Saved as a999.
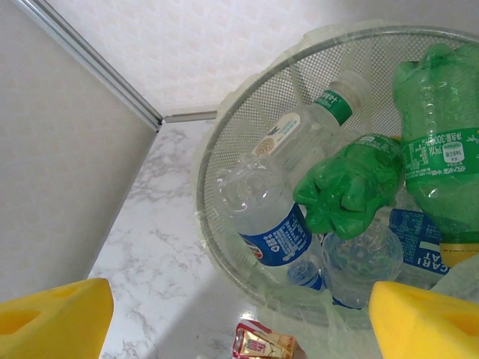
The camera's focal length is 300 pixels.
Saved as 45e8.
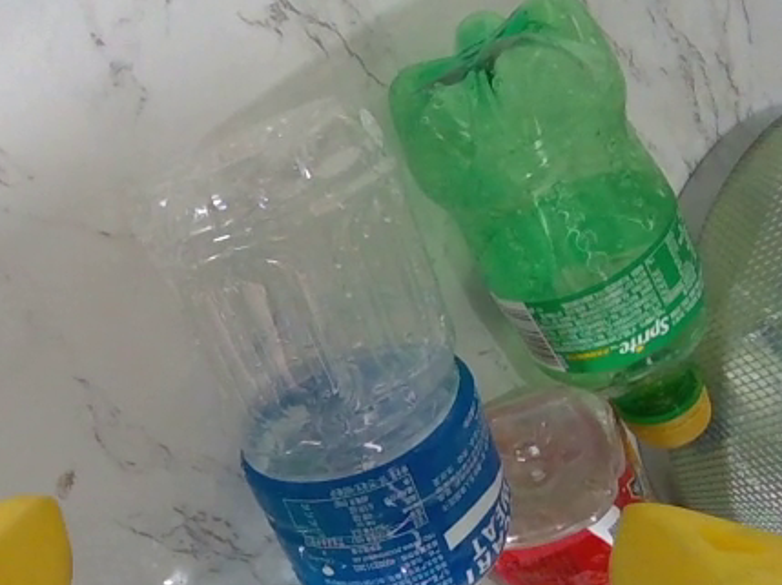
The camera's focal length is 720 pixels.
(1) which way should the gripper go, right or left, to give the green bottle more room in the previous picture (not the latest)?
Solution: Left
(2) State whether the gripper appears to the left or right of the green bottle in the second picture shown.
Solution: Left
